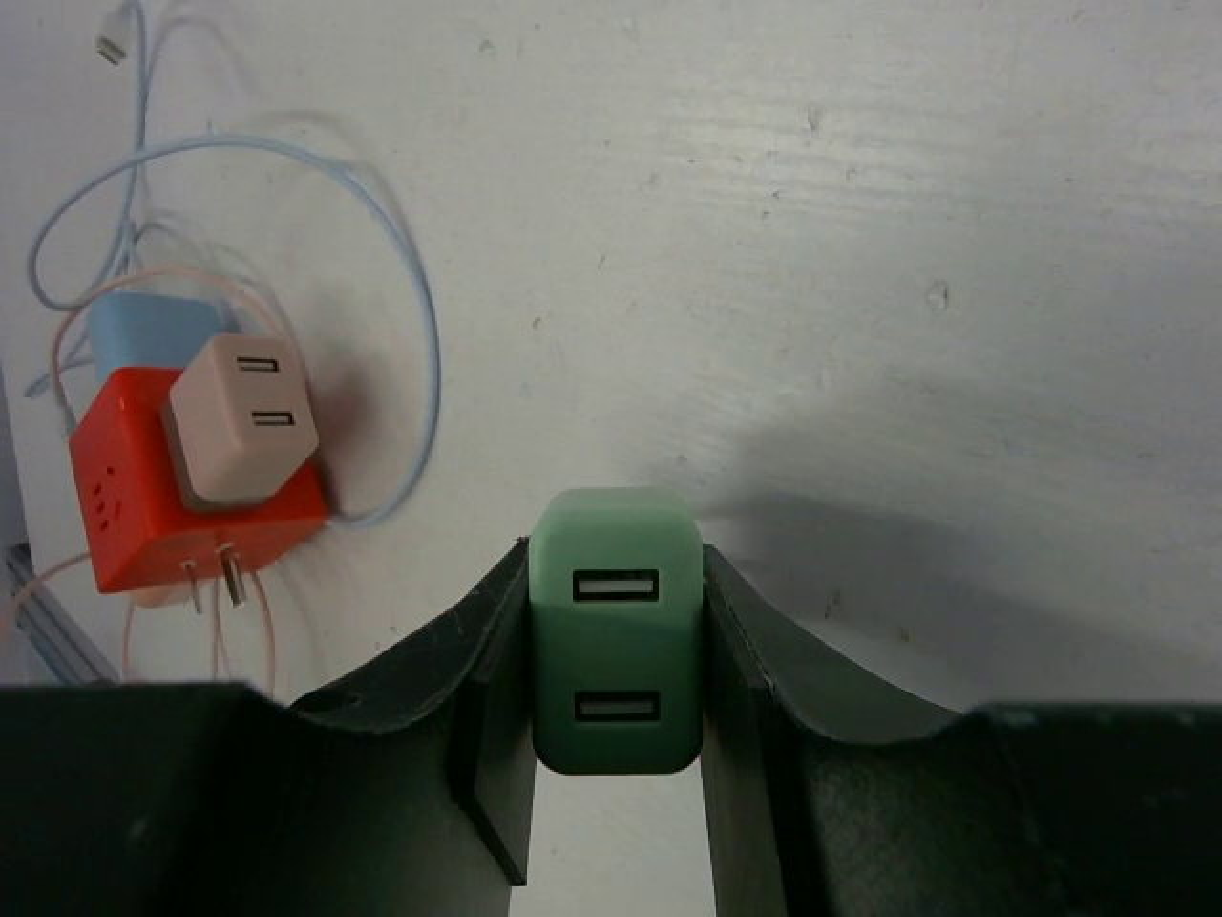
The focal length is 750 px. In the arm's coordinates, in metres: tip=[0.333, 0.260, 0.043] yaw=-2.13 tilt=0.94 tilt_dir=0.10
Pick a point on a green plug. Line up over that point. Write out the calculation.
Green plug: pixel (617, 554)
Going straight down, the gripper lands at: (711, 528)
Error right in the picture ~ 0.025 m (measured parallel to the ground, though from here the point appears left of the landing spot)
Error up in the picture ~ 0.013 m (measured parallel to the ground, though from here the point appears below the landing spot)
Picture right, in the arm's axes = (cos(yaw), sin(yaw)) = (cos(-2.13), sin(-2.13)) = (-0.531, -0.848)
Picture up, in the arm's axes = (-sin(yaw), cos(yaw)) = (0.848, -0.531)
Move = error right * picture right + error up * picture up = 0.025 * (-0.531, -0.848) + 0.013 * (0.848, -0.531) = (-0.002, -0.028) m
Target = tip + move = (0.333, 0.260) + (-0.002, -0.028) = (0.331, 0.232) m
Distance to move = sqrt((-0.002)**2 + (-0.028)**2) = 0.028 m
Lined up before moving (within 0.02 m)? 0.028 >= 0.02, so no
